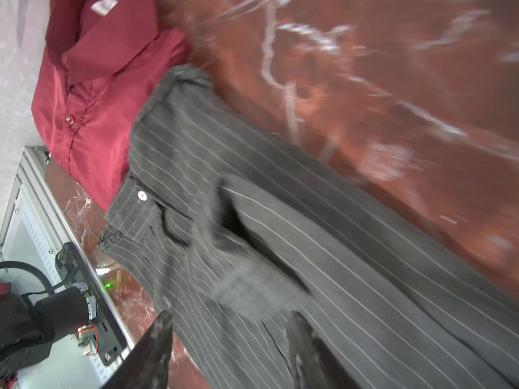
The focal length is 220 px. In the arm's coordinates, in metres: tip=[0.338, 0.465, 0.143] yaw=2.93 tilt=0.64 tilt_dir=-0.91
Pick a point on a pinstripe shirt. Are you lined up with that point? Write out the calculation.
Pinstripe shirt: pixel (298, 226)
Going straight down, the gripper lands at: (273, 266)
Error right in the image ≈ 0.016 m
Error up in the image ≈ 0.028 m
Image right, in the arm's axes = (cos(yaw), sin(yaw)) = (cos(2.93), sin(2.93)) = (-0.978, 0.210)
Image up, in the arm's axes = (-sin(yaw), cos(yaw)) = (-0.210, -0.978)
Move = error right × image right + error up × image up = 0.016 × (-0.978, 0.210) + 0.028 × (-0.210, -0.978) = (-0.022, -0.024) m
Goal = tip + move = (0.338, 0.465) + (-0.022, -0.024) = (0.316, 0.441) m
Length of the move = √((-0.022)² + (-0.024)²) = 0.033 m
Lined up (within 0.02 m)? 0.033 ≥ 0.02, so no
